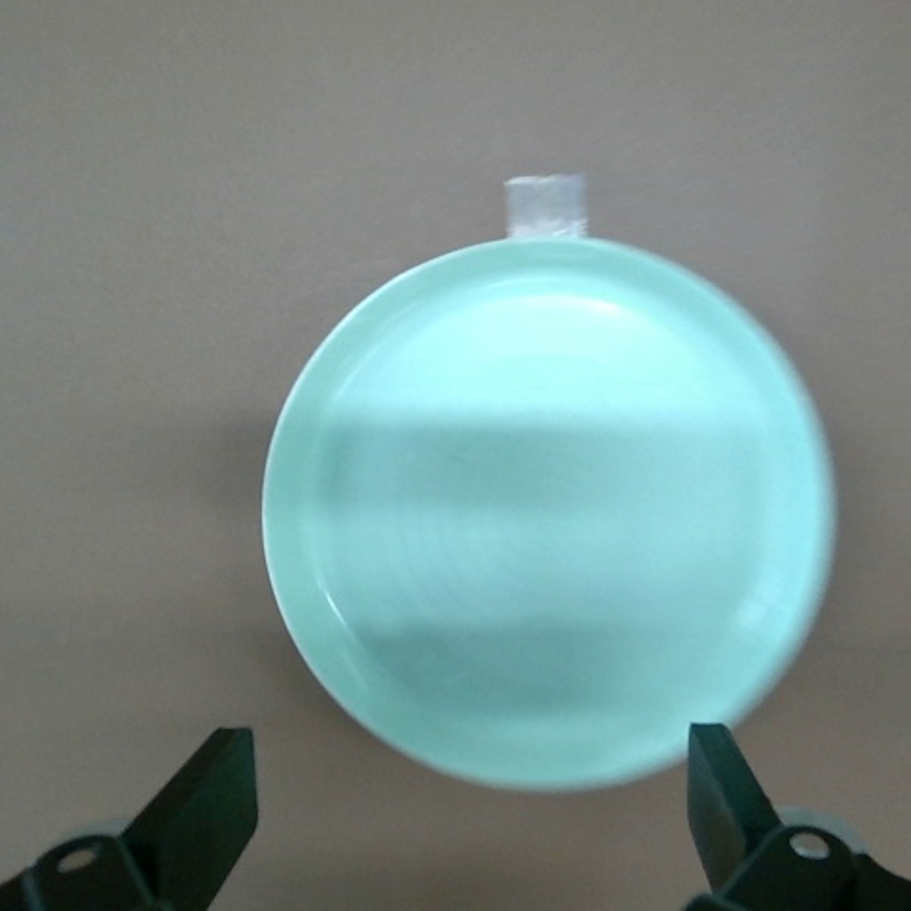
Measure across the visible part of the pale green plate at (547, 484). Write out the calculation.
Physical size ≈ 18.5 cm
Edges: (547, 240), (547, 788)
Size in pixels = 788 − 240 = 548 px
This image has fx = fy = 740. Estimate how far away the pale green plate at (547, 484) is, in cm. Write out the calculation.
Distance = focal length × physical size ÷ size in pixels = 740 × 18.5 ÷ 548 = 25.0 cm
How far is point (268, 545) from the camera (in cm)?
24.3
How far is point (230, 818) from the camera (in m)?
0.137
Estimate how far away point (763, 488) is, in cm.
24.9
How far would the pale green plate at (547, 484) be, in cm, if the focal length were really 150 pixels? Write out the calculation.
Distance = focal length × physical size ÷ size in pixels = 150 × 18.5 ÷ 548 = 5.1 cm
